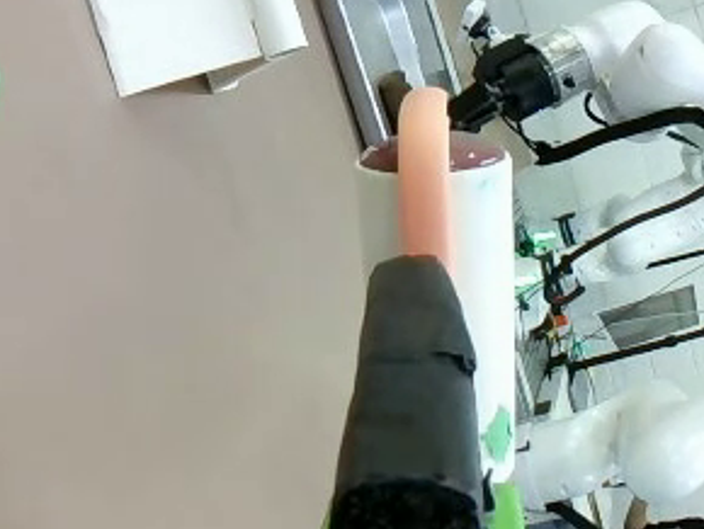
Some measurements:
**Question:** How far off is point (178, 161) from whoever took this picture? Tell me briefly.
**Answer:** Approximately 0.519 m.

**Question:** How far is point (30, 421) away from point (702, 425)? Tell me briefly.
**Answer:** About 0.861 m, straight-line.

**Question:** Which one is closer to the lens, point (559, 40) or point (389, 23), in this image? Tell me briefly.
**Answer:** Point (559, 40) is nearer the lens.

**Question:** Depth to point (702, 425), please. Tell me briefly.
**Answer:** Roughly 0.986 m from the viewpoint.

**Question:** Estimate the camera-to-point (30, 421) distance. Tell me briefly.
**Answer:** Approximately 0.343 m.

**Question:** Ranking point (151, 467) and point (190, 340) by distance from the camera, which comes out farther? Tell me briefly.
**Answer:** Point (190, 340), I'd say.

